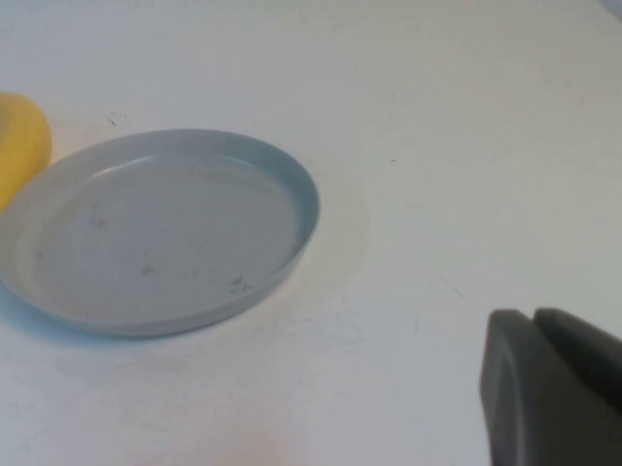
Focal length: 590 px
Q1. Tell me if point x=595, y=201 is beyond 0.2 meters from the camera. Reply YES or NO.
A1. YES

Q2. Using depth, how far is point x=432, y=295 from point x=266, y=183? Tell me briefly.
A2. Best guess: 0.138 meters.

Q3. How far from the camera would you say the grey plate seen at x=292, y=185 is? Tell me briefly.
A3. 0.386 meters, roughly.

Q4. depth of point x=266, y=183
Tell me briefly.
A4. Depth: 0.395 meters.

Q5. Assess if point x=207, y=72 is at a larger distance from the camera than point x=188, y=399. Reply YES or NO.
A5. YES

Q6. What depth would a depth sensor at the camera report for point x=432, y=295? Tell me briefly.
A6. Looks like 0.324 meters.

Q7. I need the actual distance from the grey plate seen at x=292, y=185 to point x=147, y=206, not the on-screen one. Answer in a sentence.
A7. The distance is about 0.094 meters.

